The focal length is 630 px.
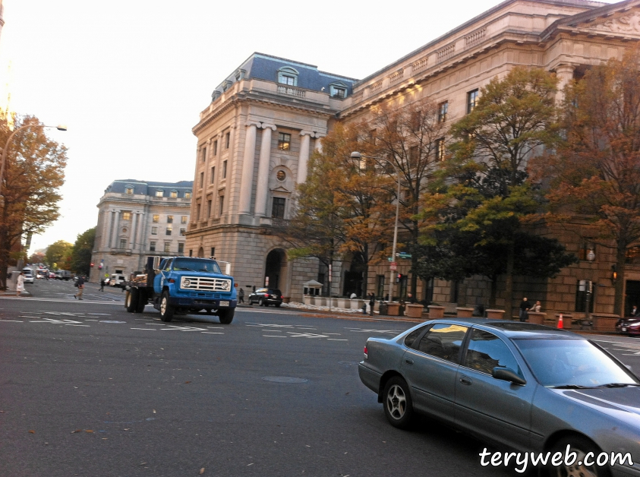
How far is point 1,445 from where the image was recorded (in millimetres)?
5749

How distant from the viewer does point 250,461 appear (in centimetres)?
572

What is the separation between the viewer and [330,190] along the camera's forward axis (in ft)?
144

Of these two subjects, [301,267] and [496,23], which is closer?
[496,23]

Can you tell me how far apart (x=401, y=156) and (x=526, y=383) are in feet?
114

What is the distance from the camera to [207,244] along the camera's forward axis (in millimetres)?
66521

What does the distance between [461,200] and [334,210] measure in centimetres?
1051

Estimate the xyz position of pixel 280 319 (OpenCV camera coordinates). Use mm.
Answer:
(-1790, 3666, 28499)

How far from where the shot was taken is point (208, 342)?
50.8 feet

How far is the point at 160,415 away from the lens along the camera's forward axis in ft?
23.9

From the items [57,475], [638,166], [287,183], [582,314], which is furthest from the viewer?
[287,183]

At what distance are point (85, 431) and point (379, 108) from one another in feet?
120

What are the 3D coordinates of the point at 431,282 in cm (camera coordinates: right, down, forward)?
(860, 336, 4842)

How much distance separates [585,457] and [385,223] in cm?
3655

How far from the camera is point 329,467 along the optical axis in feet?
18.6

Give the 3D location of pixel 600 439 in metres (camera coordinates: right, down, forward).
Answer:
(2.11, 1.51, 4.72)

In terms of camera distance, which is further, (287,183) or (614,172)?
(287,183)

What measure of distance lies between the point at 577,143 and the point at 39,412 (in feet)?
102

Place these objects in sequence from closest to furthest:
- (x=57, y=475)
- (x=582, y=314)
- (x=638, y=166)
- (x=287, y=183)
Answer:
(x=57, y=475) → (x=638, y=166) → (x=582, y=314) → (x=287, y=183)

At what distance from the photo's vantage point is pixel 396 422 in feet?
23.9

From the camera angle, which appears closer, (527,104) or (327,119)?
(527,104)

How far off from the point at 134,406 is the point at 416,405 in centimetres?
342

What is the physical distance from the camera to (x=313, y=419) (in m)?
7.57
